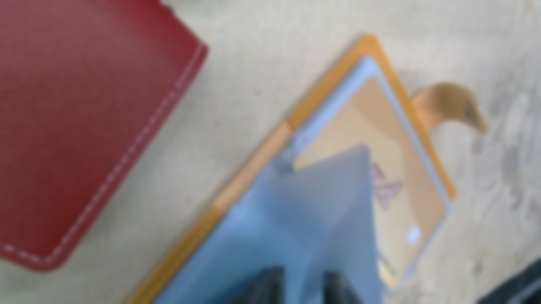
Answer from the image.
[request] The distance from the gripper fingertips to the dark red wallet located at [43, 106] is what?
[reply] 3.7 inches
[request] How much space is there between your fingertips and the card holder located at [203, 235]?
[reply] 1.5 inches
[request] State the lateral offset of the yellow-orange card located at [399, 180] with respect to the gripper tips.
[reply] right: 1.6 inches
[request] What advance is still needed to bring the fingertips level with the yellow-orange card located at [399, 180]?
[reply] 2.1 inches
